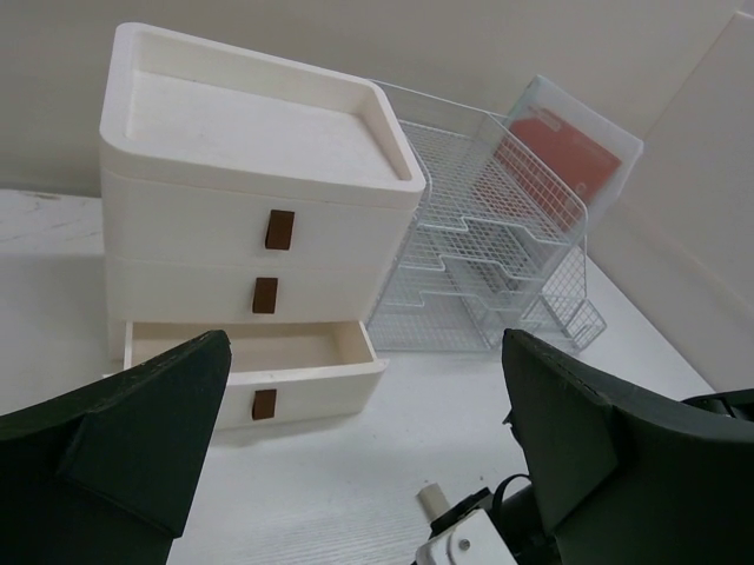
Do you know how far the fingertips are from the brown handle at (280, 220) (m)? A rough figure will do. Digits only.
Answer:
0.26
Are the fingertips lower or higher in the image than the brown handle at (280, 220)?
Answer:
lower
